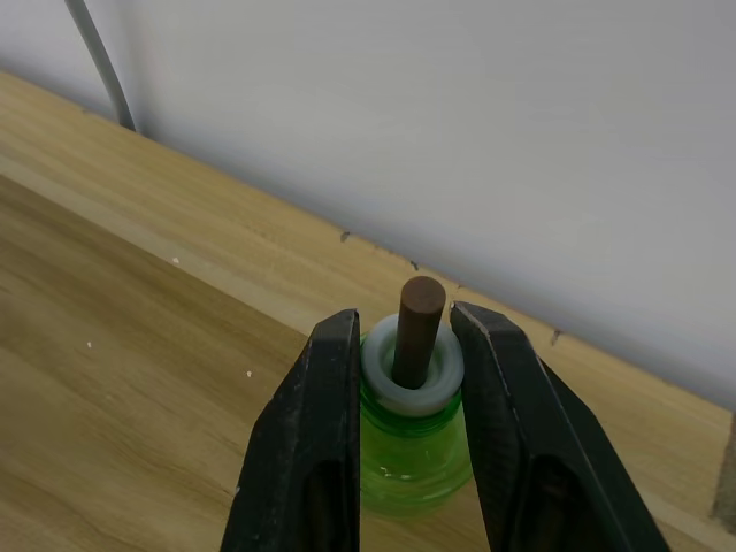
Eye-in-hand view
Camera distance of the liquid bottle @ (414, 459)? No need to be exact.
10 cm, roughly.
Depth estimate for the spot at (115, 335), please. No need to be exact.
About 14 cm.
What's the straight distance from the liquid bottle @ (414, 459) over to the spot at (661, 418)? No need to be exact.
~10 cm
